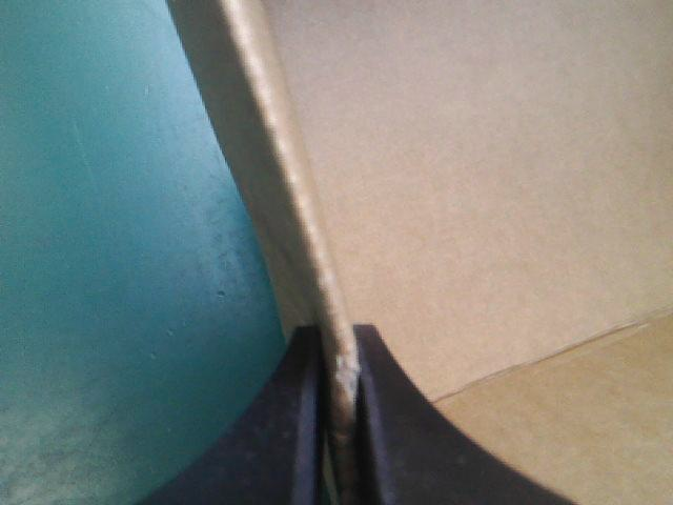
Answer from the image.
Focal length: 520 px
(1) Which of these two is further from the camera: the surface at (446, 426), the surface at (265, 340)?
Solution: the surface at (265, 340)
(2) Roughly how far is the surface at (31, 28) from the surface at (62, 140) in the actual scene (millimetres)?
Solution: approximately 65 mm
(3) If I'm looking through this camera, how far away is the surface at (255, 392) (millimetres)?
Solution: approximately 261 mm
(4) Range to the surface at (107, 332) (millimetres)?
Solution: approximately 257 mm
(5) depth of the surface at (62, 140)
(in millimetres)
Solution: approximately 271 mm
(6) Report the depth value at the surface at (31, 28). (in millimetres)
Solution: approximately 280 mm
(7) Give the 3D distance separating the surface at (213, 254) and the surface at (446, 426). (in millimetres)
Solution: approximately 211 mm
